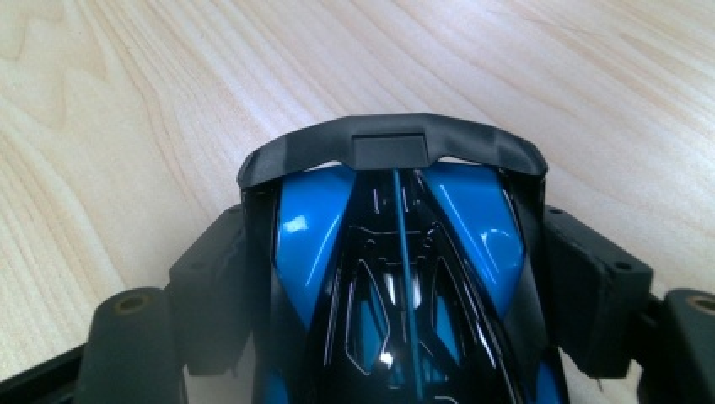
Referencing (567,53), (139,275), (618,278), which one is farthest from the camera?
(567,53)

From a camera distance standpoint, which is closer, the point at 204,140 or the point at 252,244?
the point at 252,244

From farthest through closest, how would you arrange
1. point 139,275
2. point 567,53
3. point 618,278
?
point 567,53
point 139,275
point 618,278

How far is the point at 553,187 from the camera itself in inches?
4.55

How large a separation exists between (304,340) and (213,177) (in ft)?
0.232

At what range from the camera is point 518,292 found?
0.069 metres

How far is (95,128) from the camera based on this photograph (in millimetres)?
126

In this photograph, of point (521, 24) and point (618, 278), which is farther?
point (521, 24)

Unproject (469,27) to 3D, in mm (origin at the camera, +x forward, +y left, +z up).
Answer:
(144, -45, 69)

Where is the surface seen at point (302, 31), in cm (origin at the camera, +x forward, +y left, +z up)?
(14.5, 2.1, 6.8)

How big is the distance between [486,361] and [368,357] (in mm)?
21

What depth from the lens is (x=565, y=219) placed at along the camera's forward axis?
0.081m

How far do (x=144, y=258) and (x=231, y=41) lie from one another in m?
0.088

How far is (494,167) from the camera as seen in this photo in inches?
3.02

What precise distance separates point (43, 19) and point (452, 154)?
17.7cm

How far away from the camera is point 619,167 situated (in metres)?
0.118

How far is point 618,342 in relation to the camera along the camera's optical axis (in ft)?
0.216

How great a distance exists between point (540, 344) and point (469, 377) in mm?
15

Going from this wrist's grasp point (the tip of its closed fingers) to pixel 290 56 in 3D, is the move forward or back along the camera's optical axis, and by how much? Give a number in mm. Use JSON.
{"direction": "forward", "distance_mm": 27}

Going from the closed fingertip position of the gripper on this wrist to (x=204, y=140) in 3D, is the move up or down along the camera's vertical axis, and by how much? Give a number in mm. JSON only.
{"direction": "up", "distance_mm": 27}

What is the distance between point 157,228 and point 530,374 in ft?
0.345

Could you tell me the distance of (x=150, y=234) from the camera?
0.110 metres

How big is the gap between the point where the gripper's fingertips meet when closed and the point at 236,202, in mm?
47

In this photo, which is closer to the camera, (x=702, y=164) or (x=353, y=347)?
(x=353, y=347)

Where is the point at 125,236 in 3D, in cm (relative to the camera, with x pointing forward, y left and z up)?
(11.0, 7.0, -1.1)

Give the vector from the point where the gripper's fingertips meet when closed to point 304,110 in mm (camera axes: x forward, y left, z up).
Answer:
(16, 27, 39)

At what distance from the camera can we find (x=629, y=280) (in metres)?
0.062
